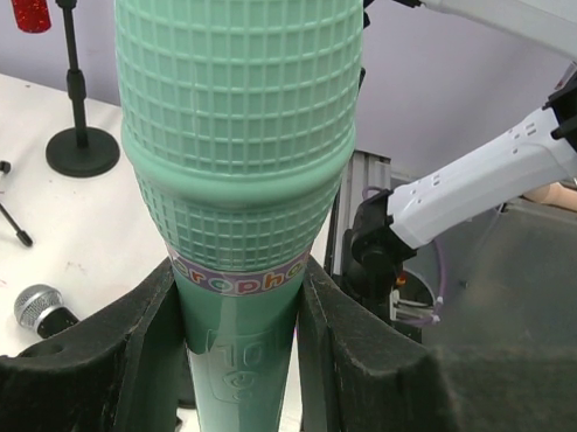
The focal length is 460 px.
* **depth reading for pixel [172, 116] (m):** 0.069
* **shallower of pixel [320, 91] and pixel [4, 201]:** pixel [320, 91]
* **sensor-to-pixel [410, 197] distance (m):** 0.523
* **pixel [564, 328] depth value (m):** 0.688
